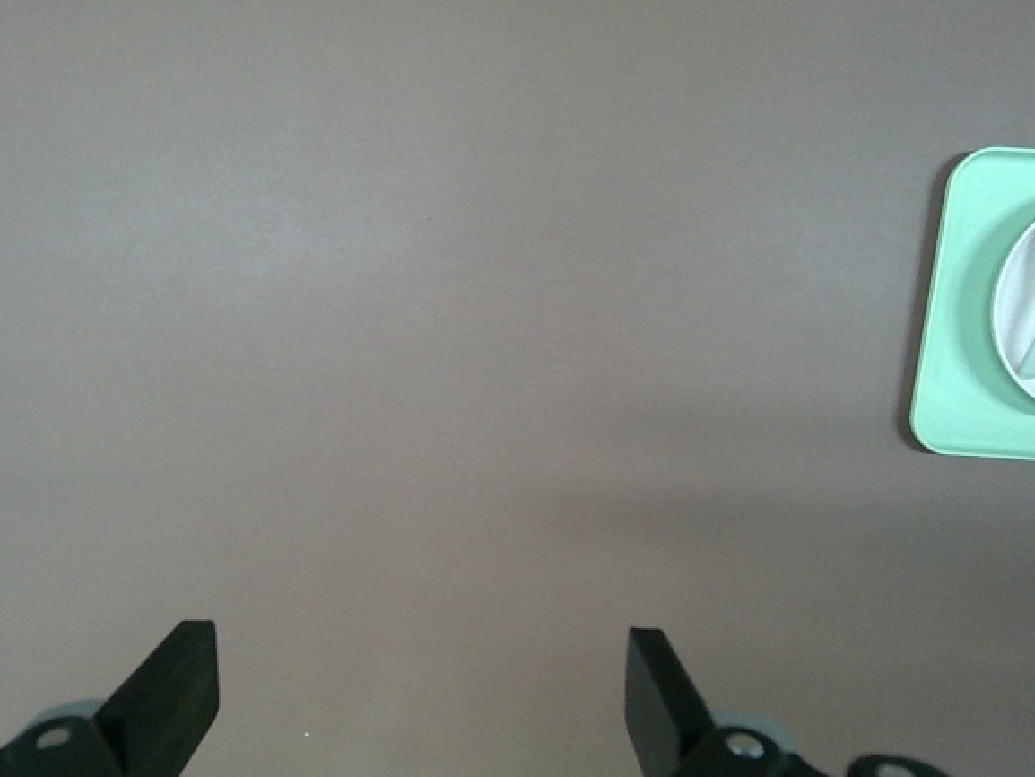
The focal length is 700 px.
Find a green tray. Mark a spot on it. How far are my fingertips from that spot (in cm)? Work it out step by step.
Where the fingertips would meet: pixel (422, 667), depth ~ 16.4 cm
Green tray: pixel (969, 406), depth ~ 61.6 cm
Forward = object depth - fingertip depth = 61.6 - 16.4 = 45.2 cm
Right of the fingertips ~ 46.0 cm
Down from the fingertips ~ -6.0 cm
Total distance = sqrt(forward**2 + right**2 + down**2) = sqrt(45.2**2 + 46.0**2 + (-6.0)**2) = 64.8 cm
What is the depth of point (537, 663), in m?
0.659
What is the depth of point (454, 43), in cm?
59.5
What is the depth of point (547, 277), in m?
0.617
